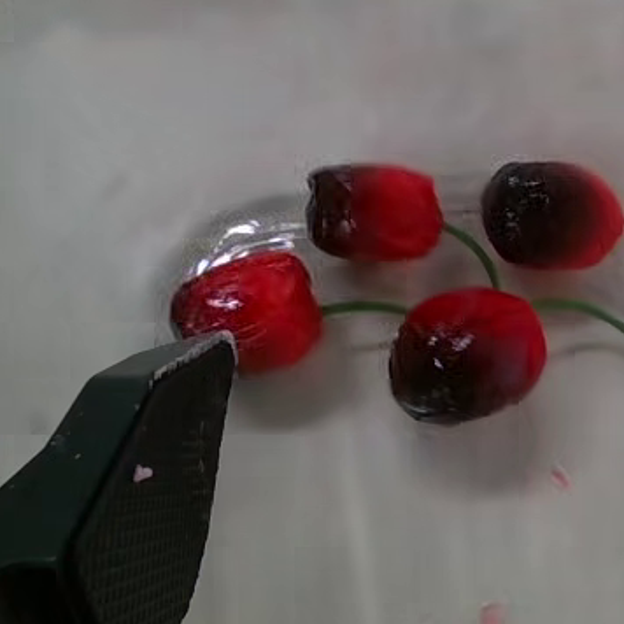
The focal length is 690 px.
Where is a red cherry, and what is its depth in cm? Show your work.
Pixel: (256, 295)
Edges: (184, 337), (312, 296)
Size in the image = √((312 - 184)² + (337 - 296)²) = 134 px
Actual size ≈ 3.0 cm
Depth = focal length · actual size / size in the image = 690 · 3.0 / 134 = 15.4 cm
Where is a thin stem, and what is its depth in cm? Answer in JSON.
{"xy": [460, 234], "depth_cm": 17.7}
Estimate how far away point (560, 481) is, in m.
0.158
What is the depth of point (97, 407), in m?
0.070
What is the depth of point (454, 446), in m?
0.161
